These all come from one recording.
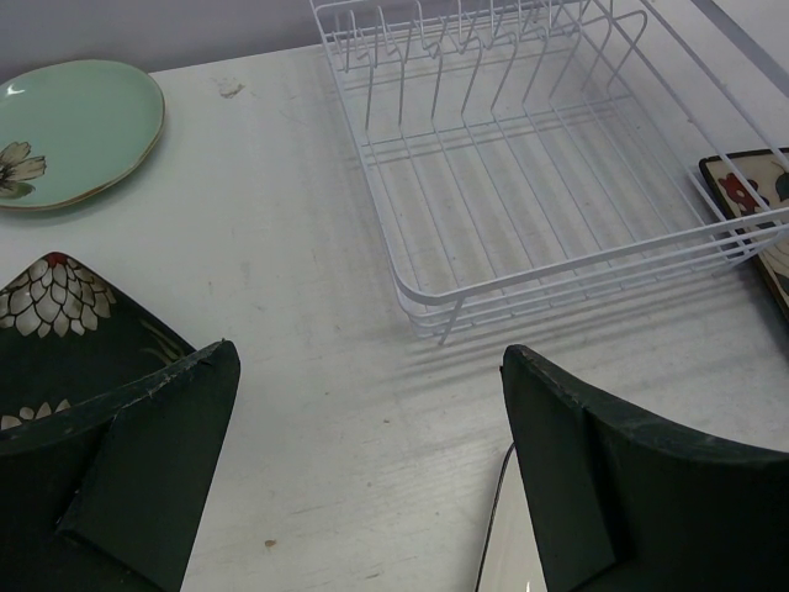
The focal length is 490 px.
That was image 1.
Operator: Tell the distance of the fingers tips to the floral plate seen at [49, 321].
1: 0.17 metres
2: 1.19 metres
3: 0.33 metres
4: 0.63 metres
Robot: 3
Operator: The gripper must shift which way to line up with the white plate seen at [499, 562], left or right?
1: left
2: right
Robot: 2
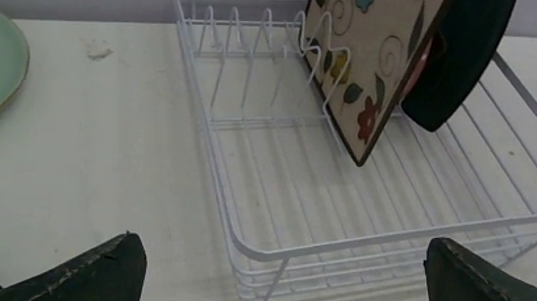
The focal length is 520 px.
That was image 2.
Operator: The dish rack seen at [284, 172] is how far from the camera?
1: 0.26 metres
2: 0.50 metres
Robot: 2
